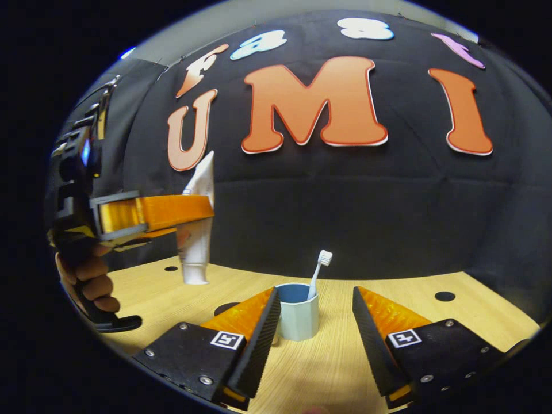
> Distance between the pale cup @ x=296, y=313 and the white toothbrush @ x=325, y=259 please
9.5cm
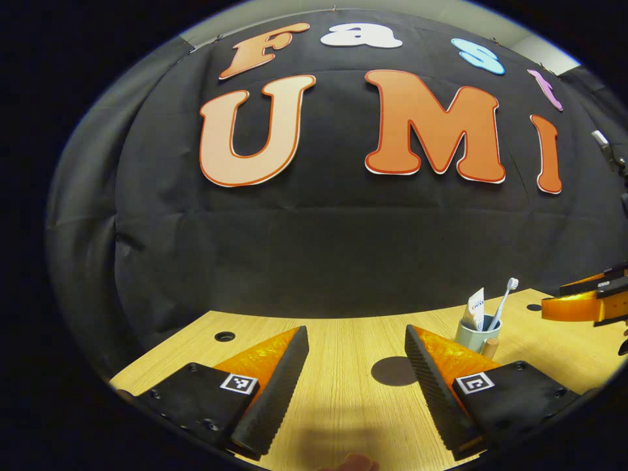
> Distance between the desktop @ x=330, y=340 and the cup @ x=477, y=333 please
35.2cm
